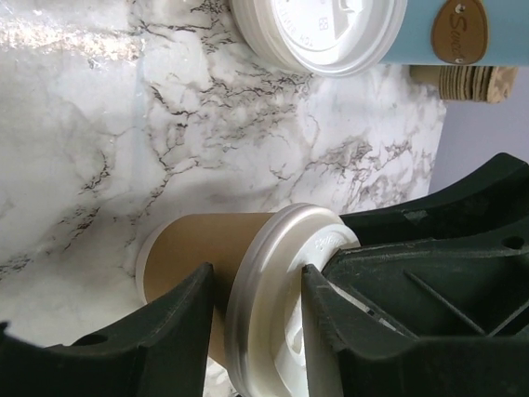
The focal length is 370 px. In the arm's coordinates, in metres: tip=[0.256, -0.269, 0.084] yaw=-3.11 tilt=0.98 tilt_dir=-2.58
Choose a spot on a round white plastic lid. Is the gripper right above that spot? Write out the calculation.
Round white plastic lid: at (264, 341)
Spot straight below the gripper: (219, 257)
Offset right in the image ≈ -0.016 m (measured in the arm's xy plane; from this camera angle, the point appears right of the landing spot)
Offset up in the image ≈ -0.017 m
Image right, in the arm's axes = (cos(yaw), sin(yaw)) = (cos(-3.11), sin(-3.11)) = (-1.000, -0.032)
Image up, in the arm's axes = (-sin(yaw), cos(yaw)) = (0.032, -1.000)
Move = offset right * image right + offset up * image up = -0.016 * (-1.000, -0.032) + (-0.017) * (0.032, -1.000) = (0.015, 0.018) m
Target = tip + move = (0.256, -0.269) + (0.015, 0.018) = (0.271, -0.251) m
Length of the move = sqrt(0.015^2 + 0.018^2) = 0.023 m
Lined up (within 0.02 m)? 0.023 >= 0.02, so no
